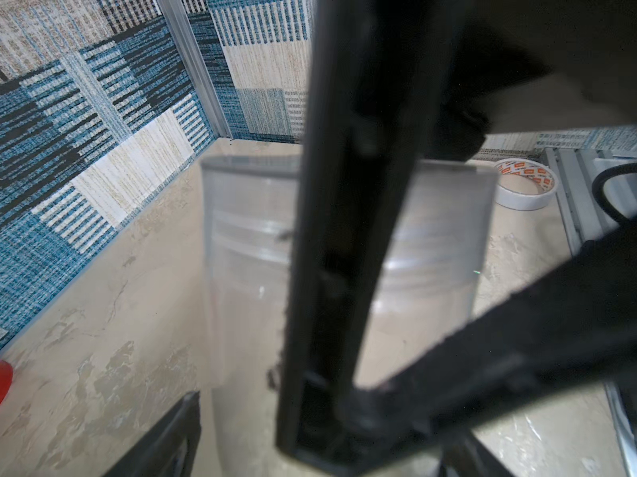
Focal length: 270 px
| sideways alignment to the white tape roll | 28.8 centimeters to the right |
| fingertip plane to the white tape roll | 29.0 centimeters |
